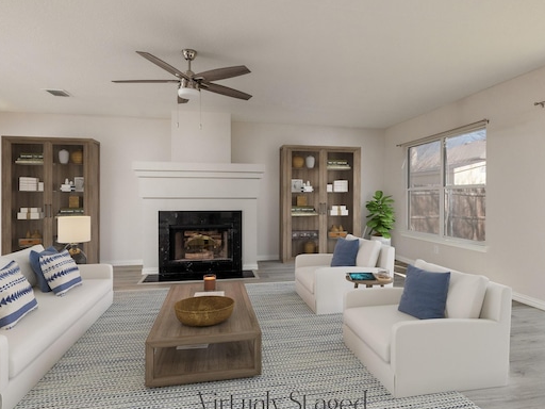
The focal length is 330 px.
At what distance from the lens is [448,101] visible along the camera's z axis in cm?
502

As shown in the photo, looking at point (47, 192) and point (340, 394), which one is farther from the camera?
point (47, 192)

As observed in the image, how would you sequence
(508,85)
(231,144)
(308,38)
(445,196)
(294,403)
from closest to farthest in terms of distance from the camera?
1. (294,403)
2. (308,38)
3. (508,85)
4. (445,196)
5. (231,144)

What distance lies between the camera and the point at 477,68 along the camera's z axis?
3707 millimetres

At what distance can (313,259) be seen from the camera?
4324 millimetres

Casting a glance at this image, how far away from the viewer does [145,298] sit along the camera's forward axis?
415 cm

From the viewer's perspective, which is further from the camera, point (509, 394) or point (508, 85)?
point (508, 85)

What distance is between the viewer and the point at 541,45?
310cm

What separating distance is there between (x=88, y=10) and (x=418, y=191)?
556 cm

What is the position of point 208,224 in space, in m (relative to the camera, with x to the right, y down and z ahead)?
(-1.06, 0.33, 5.53)

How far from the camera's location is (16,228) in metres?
5.81

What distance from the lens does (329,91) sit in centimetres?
456

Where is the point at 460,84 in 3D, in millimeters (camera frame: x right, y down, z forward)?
(2464, -1568, 4250)

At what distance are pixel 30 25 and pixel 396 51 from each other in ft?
10.9

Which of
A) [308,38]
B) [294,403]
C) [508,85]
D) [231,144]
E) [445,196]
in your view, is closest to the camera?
[294,403]

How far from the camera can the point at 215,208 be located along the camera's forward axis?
5.61 meters

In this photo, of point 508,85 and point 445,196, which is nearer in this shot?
point 508,85

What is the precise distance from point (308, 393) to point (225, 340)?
2.06 feet

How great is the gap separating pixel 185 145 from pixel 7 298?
12.3ft

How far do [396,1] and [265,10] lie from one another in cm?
99

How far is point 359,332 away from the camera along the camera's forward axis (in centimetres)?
243

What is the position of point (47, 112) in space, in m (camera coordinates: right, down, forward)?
(-3.88, -1.59, 5.83)

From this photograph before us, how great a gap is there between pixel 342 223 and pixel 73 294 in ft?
16.4
